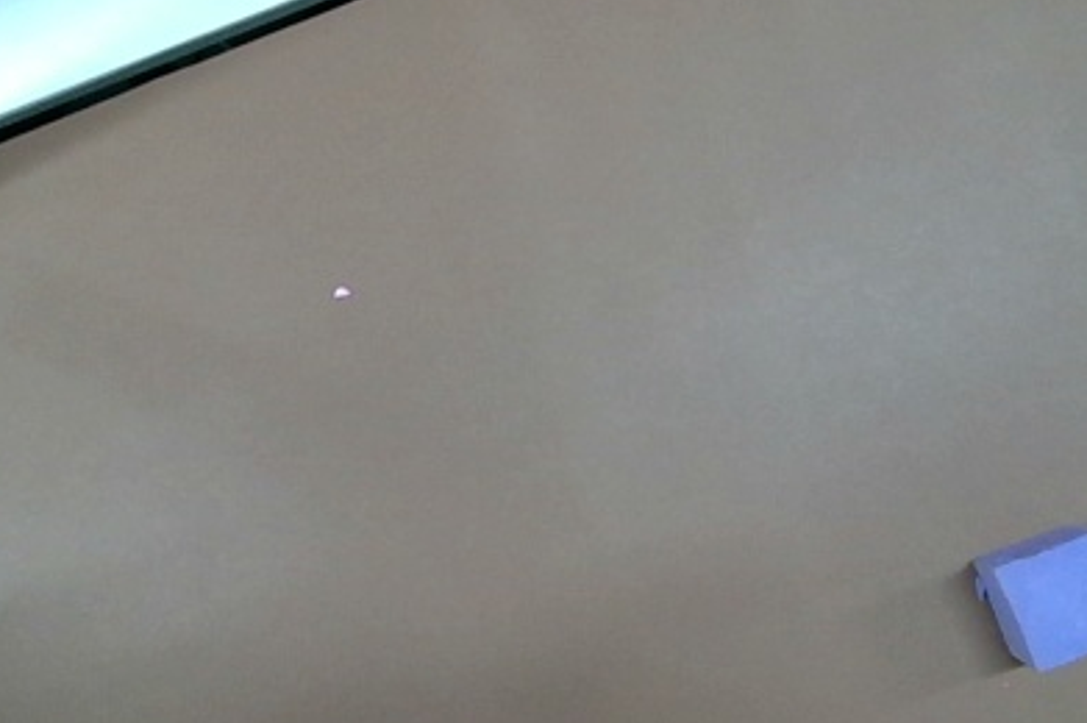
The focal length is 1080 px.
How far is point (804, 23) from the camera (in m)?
0.670
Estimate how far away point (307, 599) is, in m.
0.707
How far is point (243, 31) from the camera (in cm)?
73.3
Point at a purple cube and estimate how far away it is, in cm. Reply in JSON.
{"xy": [1055, 593], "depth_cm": 58.6}
